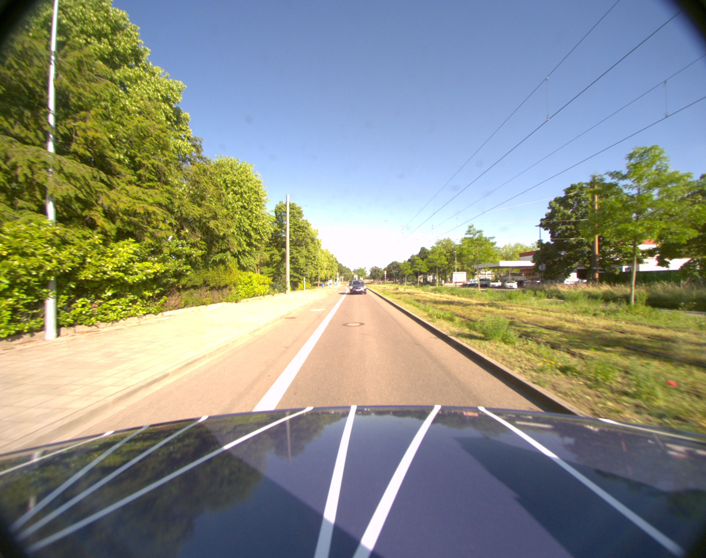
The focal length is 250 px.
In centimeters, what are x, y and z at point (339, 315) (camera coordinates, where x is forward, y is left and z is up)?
(1184, 72, -160)

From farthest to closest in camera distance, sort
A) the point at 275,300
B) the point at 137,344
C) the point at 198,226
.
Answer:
the point at 275,300
the point at 198,226
the point at 137,344

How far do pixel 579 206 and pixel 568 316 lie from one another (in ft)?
84.7

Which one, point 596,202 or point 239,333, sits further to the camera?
point 596,202

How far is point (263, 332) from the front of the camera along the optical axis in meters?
8.31

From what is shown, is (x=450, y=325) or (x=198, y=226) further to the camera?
(x=198, y=226)

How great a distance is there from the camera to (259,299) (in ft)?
62.9

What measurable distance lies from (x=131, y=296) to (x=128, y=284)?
810mm

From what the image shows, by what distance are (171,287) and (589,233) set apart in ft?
58.5

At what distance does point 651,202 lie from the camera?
27.5 ft

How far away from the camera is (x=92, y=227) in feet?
25.7

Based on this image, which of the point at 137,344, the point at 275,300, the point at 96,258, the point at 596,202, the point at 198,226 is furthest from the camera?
the point at 596,202

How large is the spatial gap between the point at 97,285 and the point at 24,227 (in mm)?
1794

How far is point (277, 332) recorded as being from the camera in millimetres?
8391

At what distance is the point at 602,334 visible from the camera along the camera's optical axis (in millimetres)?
7499

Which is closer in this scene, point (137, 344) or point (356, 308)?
point (137, 344)

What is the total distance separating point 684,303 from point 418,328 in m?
16.0

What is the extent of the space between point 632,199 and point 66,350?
18.4 meters

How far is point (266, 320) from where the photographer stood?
10.2m

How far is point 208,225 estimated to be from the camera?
1012 cm

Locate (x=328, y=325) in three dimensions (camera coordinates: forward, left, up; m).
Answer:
(9.35, 0.98, -1.65)

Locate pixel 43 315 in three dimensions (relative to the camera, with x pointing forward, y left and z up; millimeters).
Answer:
(5836, 7318, -788)

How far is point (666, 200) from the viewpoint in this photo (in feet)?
31.2
